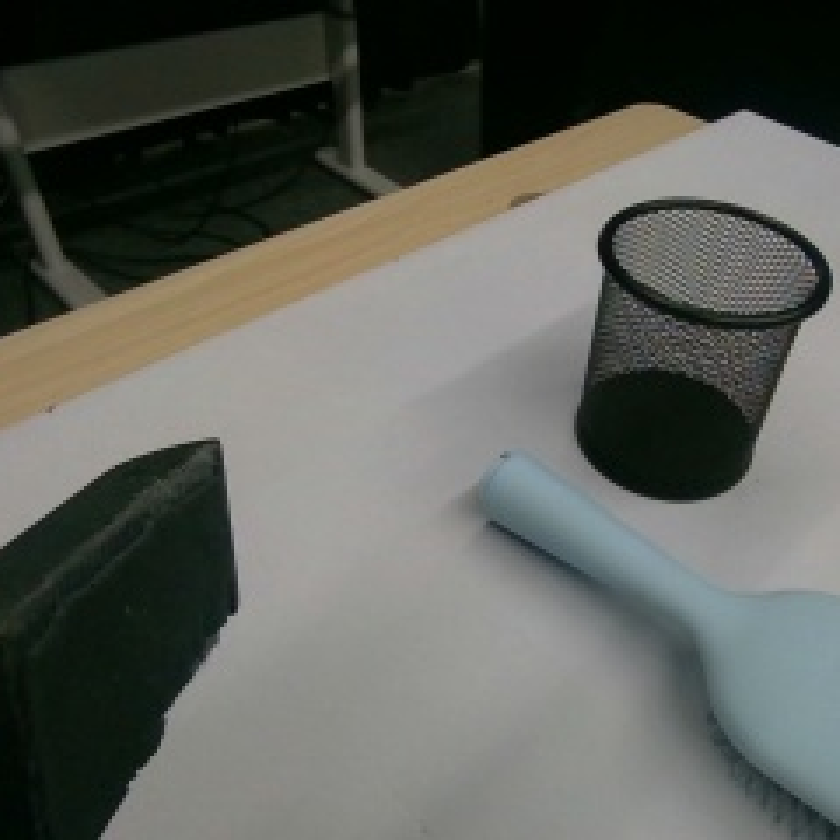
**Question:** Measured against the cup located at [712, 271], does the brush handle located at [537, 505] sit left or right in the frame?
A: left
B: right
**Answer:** A

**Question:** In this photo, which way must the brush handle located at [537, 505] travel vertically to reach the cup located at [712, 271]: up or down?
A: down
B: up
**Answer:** B

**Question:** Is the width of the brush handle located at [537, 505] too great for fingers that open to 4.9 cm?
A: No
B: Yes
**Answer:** A

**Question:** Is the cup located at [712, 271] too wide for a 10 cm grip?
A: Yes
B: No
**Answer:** B

